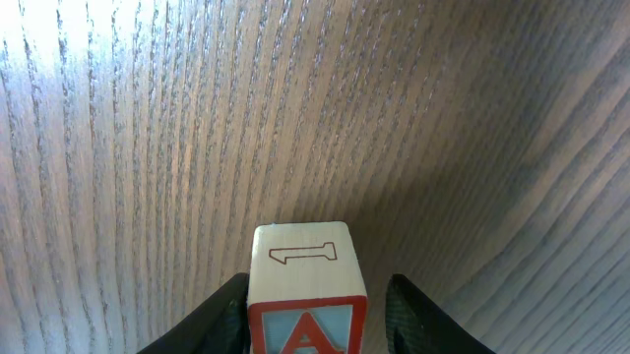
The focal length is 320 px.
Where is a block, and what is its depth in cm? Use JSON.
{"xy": [307, 298], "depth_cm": 7.7}
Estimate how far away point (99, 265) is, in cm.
10.3
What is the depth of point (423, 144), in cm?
9.3
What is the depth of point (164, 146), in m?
0.085
